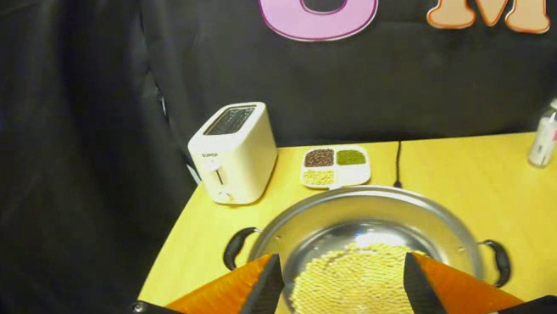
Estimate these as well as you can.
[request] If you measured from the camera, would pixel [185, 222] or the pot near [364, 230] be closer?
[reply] The pot near [364, 230] is closer.
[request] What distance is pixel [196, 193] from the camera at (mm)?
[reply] 615 millimetres, roughly.
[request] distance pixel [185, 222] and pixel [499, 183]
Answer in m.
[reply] Estimated: 0.665 metres.
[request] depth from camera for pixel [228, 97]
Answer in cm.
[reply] I'd estimate 67.5 centimetres.
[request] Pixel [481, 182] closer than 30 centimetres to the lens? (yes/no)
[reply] no
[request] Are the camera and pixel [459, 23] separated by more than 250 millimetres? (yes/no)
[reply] yes
